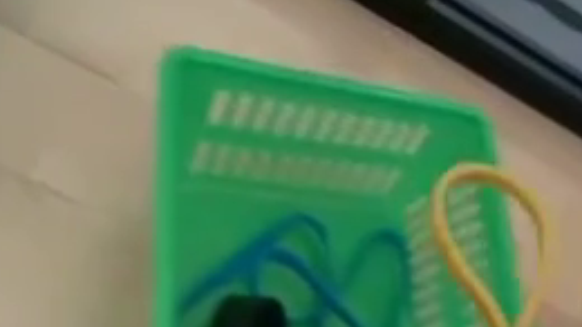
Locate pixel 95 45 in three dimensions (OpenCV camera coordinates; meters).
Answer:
(-0.067, -0.040, 0.284)

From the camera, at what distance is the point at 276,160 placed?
0.860 feet

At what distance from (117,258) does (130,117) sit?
54 millimetres

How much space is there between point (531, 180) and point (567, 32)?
5.210ft

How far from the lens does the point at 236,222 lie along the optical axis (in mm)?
263

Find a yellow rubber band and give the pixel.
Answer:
(491,249)

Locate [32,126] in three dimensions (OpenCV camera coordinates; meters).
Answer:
(-0.081, -0.011, 0.261)

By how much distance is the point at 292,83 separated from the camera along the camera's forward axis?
0.767 feet

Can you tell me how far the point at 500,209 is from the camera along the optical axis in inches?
9.32

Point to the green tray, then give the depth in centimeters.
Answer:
(318, 184), 27.4 centimeters

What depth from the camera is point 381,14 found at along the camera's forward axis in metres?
0.34

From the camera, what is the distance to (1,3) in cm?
28.0

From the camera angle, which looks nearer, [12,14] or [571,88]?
[12,14]

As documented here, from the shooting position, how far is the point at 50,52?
0.908 ft

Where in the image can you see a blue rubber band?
[269,274]

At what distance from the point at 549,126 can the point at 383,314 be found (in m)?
0.15

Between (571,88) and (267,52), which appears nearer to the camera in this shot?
(267,52)

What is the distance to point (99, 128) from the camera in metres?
0.27

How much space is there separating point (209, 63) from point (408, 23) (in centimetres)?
14.3
